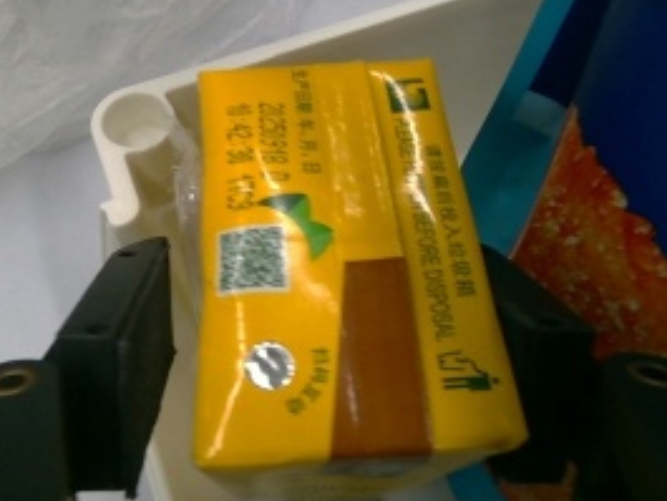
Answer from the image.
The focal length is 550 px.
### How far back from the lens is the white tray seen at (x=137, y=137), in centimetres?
12.0 cm.

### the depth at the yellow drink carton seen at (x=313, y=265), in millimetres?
71 mm.

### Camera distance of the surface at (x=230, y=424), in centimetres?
6.6 cm.

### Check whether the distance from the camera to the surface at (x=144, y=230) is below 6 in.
Yes.

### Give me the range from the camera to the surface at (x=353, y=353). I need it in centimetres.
6.7 cm.

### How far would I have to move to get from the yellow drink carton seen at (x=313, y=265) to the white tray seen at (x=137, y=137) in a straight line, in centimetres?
7.0 cm.

